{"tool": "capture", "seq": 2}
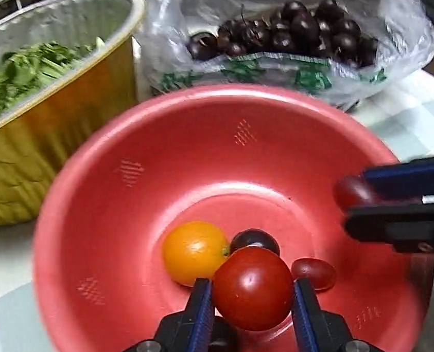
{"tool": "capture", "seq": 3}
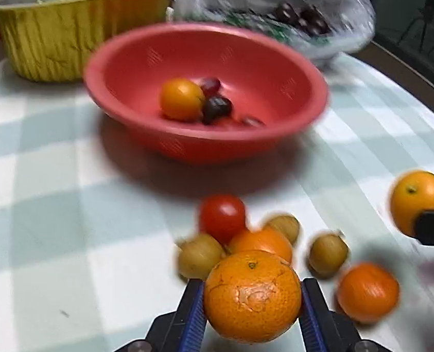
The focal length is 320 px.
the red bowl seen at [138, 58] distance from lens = 291 millimetres
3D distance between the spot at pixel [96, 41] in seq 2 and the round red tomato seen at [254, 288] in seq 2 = 297 millimetres
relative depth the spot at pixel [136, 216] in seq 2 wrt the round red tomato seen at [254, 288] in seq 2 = 93 millimetres
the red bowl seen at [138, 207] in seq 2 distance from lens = 202 millimetres
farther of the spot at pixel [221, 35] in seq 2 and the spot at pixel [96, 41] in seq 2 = The spot at pixel [221, 35] in seq 2
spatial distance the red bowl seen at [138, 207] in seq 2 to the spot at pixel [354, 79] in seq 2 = 174 millimetres
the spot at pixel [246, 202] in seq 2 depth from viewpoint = 214 millimetres
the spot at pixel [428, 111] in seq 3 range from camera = 404 millimetres
